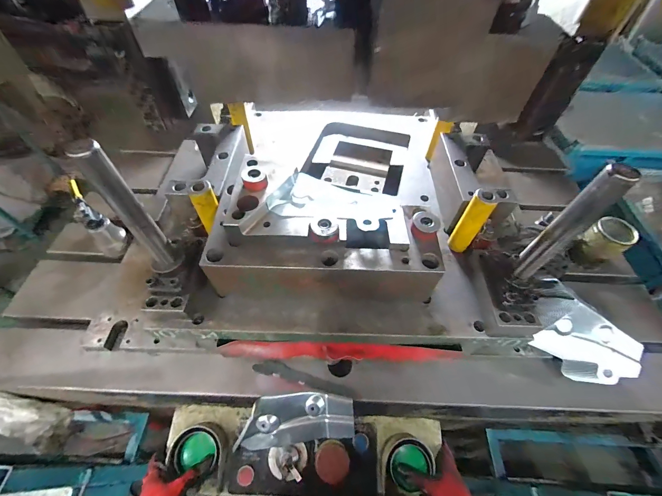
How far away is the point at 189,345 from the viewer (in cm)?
57.9

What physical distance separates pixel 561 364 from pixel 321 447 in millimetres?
506

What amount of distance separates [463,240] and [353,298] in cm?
25.3

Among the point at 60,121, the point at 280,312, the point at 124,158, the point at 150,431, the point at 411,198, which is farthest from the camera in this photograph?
the point at 60,121

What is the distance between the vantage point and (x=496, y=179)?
0.91 meters

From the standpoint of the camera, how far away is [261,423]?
1.728ft

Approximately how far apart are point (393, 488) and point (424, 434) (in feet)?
0.34

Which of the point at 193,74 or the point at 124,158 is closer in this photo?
the point at 193,74

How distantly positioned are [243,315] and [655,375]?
0.88 metres

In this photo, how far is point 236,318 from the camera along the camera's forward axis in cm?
51.4

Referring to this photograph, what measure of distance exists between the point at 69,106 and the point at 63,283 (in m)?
1.10

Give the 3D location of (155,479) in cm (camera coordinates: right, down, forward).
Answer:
(-28.5, 37.7, 47.7)

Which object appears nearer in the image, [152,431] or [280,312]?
[280,312]

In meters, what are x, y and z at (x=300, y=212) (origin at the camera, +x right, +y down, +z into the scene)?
(-0.051, -0.058, 0.485)

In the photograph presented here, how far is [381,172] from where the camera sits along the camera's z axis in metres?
0.83

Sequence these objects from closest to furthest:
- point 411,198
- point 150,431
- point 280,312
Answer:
point 280,312 → point 411,198 → point 150,431

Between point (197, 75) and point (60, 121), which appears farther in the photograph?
point (60, 121)

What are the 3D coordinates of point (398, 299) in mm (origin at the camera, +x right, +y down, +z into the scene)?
(123, 94, 533)

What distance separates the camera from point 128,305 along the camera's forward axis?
24.86 inches

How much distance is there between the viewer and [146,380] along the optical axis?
559mm

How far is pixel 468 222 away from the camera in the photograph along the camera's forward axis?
1.786ft

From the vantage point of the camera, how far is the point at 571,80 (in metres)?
0.42

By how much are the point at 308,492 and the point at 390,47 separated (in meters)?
0.64
